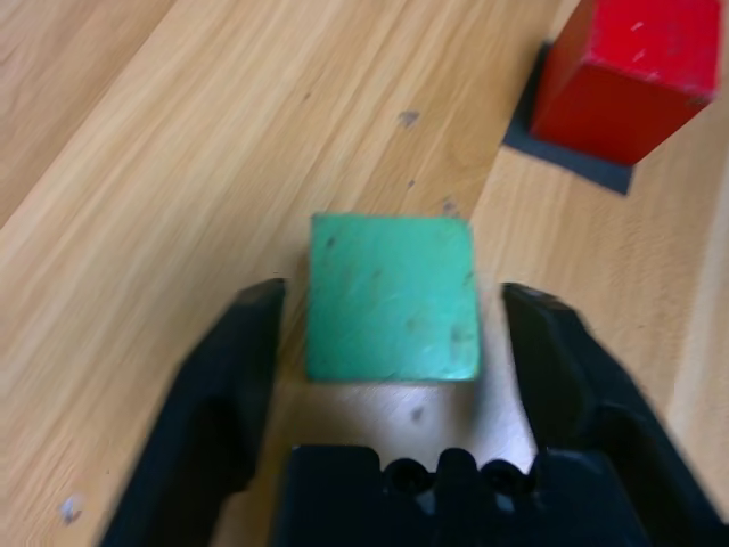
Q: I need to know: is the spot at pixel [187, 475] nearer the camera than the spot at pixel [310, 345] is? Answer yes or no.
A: Yes
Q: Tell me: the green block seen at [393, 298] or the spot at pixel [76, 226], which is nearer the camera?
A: The green block seen at [393, 298]
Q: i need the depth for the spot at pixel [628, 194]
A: 6.3 inches
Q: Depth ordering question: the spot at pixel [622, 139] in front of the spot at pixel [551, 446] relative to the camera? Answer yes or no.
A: No
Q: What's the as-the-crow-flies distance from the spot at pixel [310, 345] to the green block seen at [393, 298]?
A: 0.9 inches
